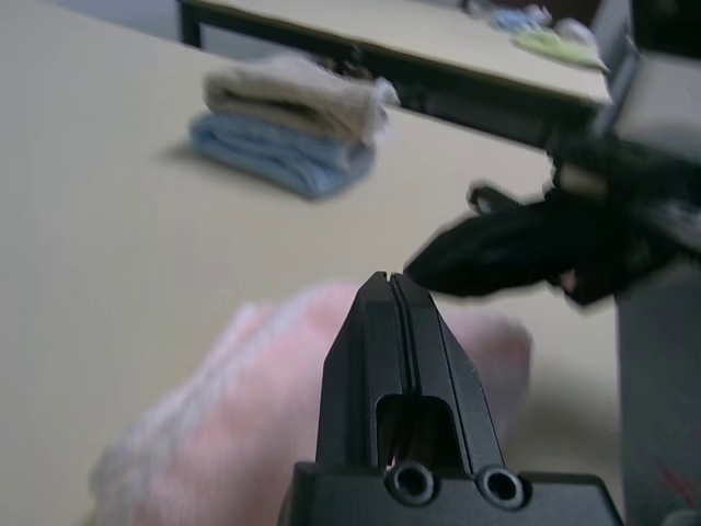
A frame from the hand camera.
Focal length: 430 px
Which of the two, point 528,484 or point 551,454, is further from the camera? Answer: Point 551,454.
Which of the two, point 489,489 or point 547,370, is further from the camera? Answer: Point 547,370.
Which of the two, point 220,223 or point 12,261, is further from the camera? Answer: Point 220,223.
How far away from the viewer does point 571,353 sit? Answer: 0.27 m.
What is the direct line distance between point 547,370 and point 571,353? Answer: 0.03 m.
